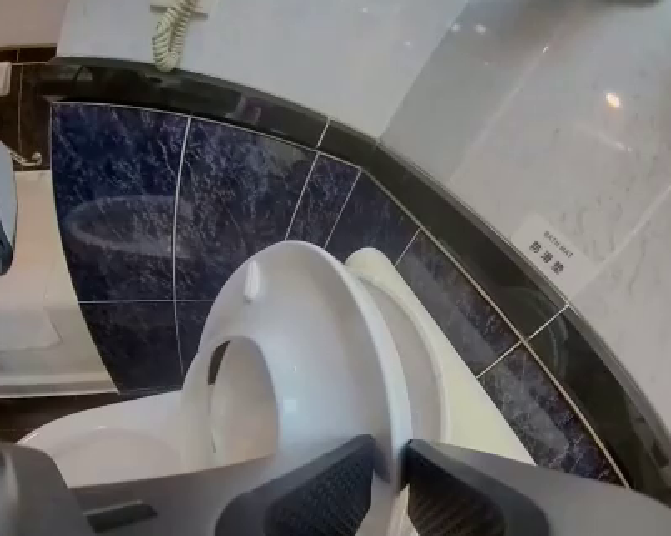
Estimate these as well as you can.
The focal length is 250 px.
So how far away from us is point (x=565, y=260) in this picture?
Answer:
Looks like 200mm.
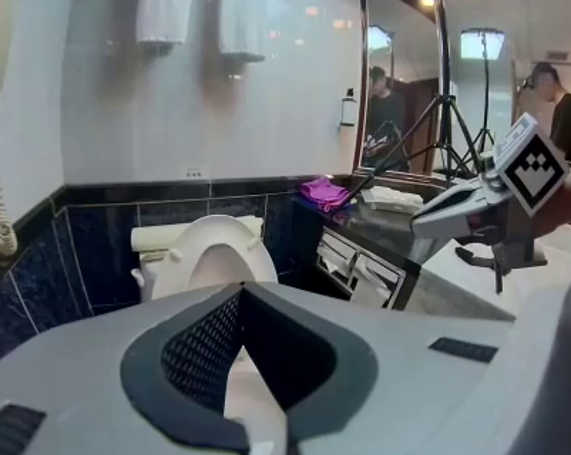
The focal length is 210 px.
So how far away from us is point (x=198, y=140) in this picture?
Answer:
Looks like 585mm.
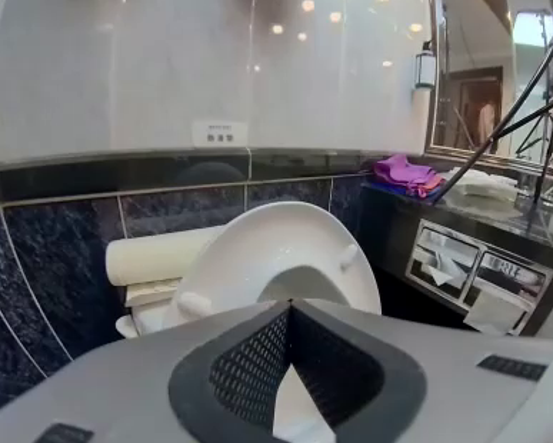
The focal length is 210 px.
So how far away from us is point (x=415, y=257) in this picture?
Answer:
Looks like 483mm.
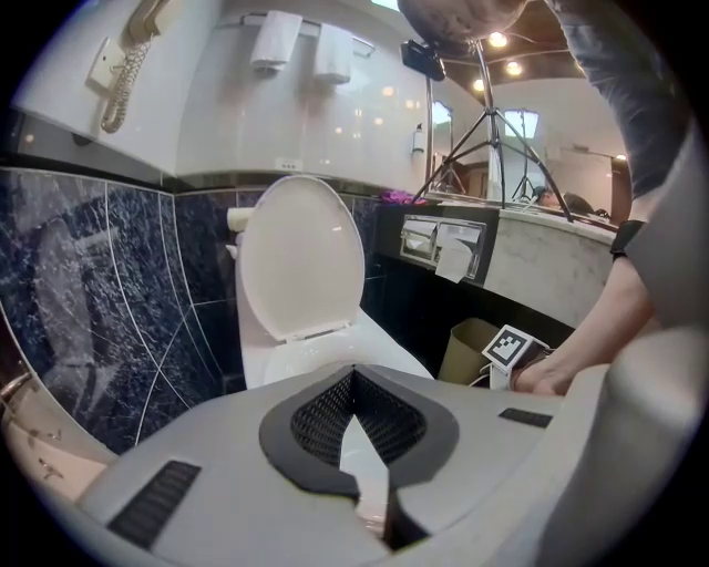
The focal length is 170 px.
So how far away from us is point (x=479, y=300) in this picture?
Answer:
Looks like 712mm.
